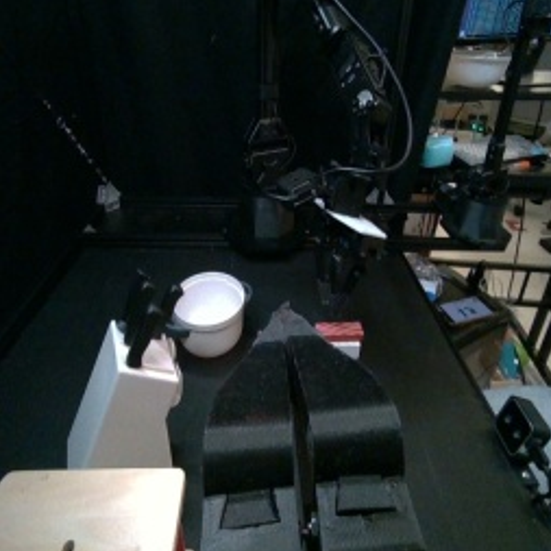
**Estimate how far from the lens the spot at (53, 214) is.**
0.713 m

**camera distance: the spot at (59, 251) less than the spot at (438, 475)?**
No

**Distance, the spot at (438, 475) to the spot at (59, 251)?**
0.772 m

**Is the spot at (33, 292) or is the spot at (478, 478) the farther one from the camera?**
The spot at (33, 292)

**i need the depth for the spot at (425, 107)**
0.817 m

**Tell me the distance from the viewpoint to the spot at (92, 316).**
0.617 m

